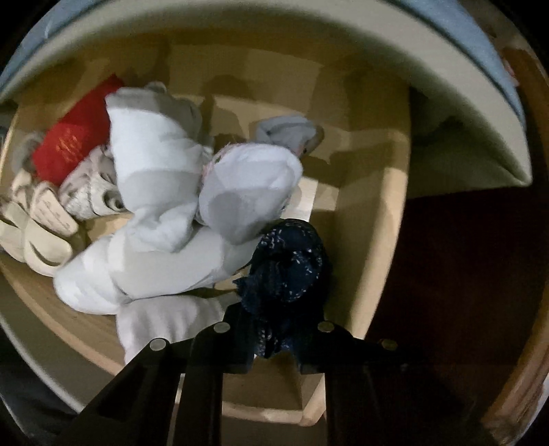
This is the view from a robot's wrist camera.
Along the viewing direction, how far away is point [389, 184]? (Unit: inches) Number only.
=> 3
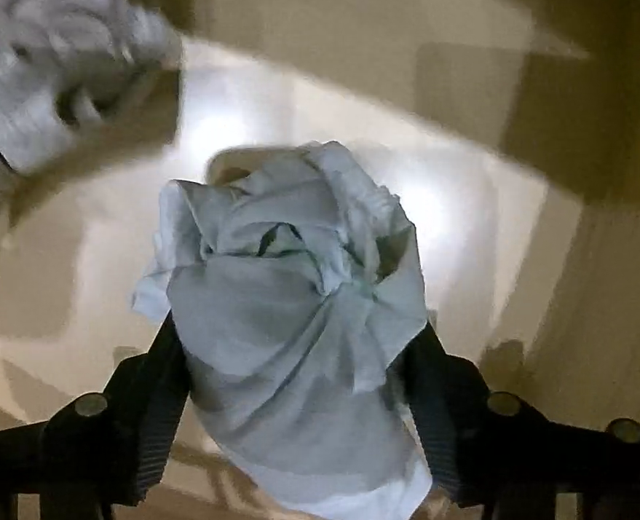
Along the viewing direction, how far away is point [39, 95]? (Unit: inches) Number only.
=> 3
